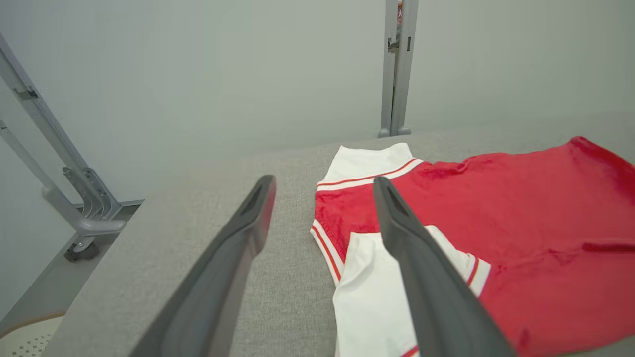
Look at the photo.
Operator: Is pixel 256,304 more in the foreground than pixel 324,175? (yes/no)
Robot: yes
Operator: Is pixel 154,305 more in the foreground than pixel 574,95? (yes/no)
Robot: yes
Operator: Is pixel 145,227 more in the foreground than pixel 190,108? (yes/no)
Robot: yes
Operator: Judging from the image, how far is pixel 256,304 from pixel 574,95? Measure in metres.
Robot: 1.097 m
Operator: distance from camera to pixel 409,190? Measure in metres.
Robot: 0.327 m
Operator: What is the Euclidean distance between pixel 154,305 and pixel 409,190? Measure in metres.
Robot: 0.323 m
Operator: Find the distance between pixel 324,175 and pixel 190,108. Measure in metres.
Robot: 0.534 m
